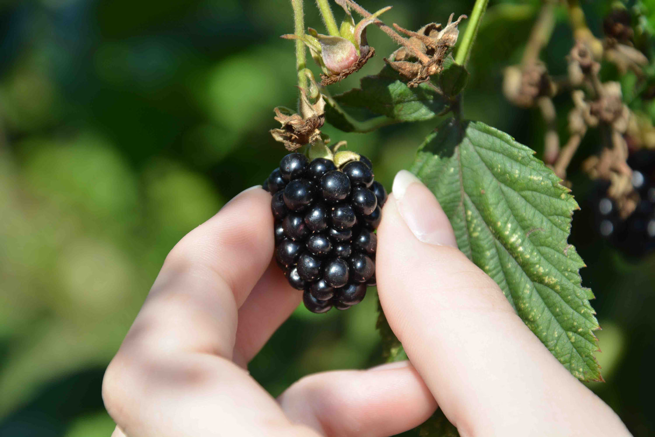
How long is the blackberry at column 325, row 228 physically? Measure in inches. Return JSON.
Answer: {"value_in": 1.0}
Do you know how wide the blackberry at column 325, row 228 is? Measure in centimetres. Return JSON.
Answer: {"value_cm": 1.7}
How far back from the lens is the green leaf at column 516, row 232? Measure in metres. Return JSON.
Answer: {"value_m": 0.116}
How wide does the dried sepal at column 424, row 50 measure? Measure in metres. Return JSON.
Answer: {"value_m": 0.014}
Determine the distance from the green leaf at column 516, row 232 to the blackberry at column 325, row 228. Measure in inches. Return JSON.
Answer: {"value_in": 1.4}
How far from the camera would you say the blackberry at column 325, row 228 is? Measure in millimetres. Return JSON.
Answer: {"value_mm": 107}
